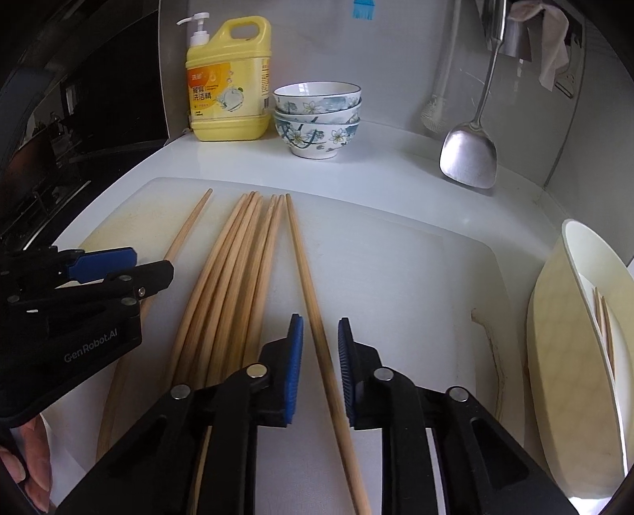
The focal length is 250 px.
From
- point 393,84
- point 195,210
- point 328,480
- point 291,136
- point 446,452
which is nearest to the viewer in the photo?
point 446,452

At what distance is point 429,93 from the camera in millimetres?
303

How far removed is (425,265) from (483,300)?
0.054 metres

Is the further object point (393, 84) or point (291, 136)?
point (393, 84)

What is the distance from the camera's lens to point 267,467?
0.077 meters

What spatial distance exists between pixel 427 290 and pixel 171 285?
0.173 m

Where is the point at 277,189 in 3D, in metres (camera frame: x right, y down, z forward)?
(-0.038, -0.065, 0.226)

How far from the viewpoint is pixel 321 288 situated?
150 millimetres

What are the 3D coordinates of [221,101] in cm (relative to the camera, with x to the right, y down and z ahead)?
(-14.8, -24.5, 30.6)

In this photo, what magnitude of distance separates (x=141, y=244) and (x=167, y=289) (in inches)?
2.50

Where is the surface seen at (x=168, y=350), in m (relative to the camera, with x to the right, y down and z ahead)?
(-0.082, 0.050, 0.111)

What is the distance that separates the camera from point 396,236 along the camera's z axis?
0.192 m

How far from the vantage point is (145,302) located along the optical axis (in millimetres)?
130

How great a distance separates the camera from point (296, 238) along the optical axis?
174mm

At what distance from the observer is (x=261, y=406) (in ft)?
0.207

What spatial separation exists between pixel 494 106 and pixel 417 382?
17.24 inches

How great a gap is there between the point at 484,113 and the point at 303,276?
412 millimetres

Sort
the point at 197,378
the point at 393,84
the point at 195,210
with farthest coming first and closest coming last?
the point at 393,84
the point at 195,210
the point at 197,378

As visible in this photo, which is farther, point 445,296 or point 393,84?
point 393,84

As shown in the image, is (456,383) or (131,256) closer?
(456,383)

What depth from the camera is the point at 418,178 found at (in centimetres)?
30.8

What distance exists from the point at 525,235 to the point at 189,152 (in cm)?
52.1

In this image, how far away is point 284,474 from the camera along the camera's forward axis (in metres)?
0.075
